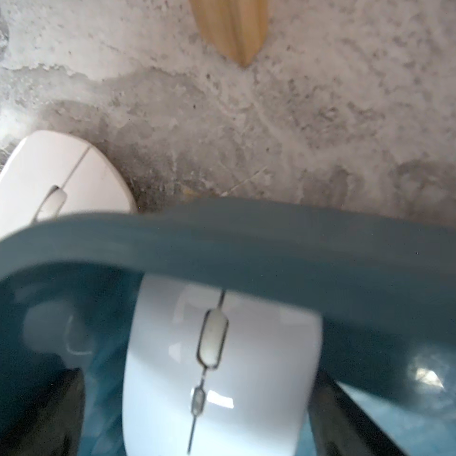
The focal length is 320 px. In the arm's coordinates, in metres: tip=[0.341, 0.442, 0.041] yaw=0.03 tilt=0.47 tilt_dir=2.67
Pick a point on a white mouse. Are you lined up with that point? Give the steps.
White mouse: pixel (224, 352)
Going straight down, the gripper lands at: (198, 386)
Error right in the image ≈ 0.013 m
Error up in the image ≈ 0.024 m
Image right, in the arm's axes = (cos(yaw), sin(yaw)) = (cos(0.03), sin(0.03)) = (1.000, 0.030)
Image up, in the arm's axes = (-sin(yaw), cos(yaw)) = (-0.030, 1.000)
Move = error right · image right + error up · image up = 0.013 · (1.000, 0.030) + 0.024 · (-0.030, 1.000) = (0.012, 0.024) m
Target = tip + move = (0.341, 0.442) + (0.012, 0.024) = (0.353, 0.466) m
Length of the move = √(0.012² + 0.024²) = 0.027 m
Lined up (within 0.02 m)? 0.027 ≥ 0.02, so no
